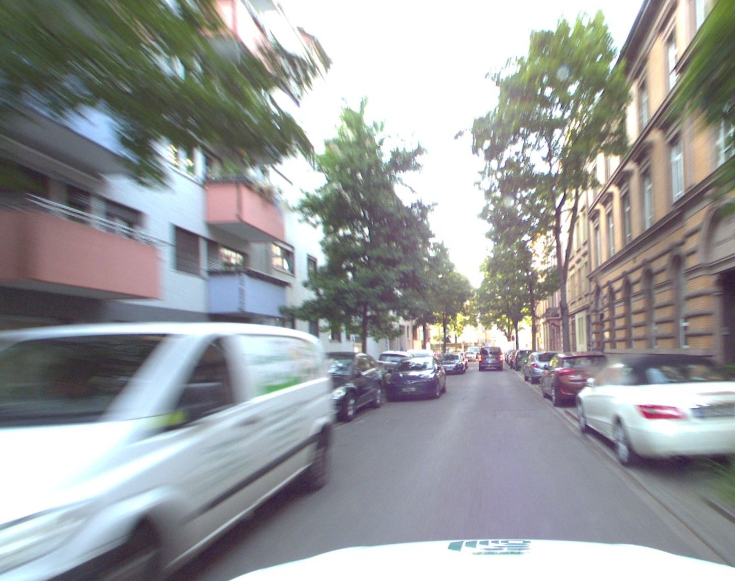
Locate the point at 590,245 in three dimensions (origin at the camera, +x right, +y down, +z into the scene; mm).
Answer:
(14142, -2930, 30411)

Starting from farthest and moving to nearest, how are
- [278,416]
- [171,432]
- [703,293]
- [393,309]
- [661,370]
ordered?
[393,309] → [703,293] → [661,370] → [278,416] → [171,432]

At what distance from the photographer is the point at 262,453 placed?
14.8 ft

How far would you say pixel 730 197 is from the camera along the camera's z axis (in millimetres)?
3618

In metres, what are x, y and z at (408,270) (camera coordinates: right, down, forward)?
(1.51, -0.65, 17.50)

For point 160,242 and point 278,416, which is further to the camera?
point 160,242

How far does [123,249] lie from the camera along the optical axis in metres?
11.5

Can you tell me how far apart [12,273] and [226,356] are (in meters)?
6.75

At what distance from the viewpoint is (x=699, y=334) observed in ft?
43.7

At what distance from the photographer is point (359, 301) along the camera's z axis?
56.1 feet

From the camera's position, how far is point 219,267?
17.8 m

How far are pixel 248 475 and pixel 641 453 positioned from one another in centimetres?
461

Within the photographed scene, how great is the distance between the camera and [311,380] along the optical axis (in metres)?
6.05

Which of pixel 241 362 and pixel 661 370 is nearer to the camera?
pixel 241 362

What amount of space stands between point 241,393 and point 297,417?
1.01 meters

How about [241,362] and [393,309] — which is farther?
[393,309]

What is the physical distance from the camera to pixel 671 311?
16340 mm

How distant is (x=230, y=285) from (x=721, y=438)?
14096mm

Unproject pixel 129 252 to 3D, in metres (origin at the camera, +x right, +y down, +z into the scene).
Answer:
(-4.57, -0.67, 11.69)

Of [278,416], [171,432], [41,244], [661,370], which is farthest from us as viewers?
[41,244]

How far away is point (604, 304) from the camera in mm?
26366

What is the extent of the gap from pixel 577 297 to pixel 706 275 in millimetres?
22999

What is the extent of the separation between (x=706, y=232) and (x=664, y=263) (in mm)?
4133
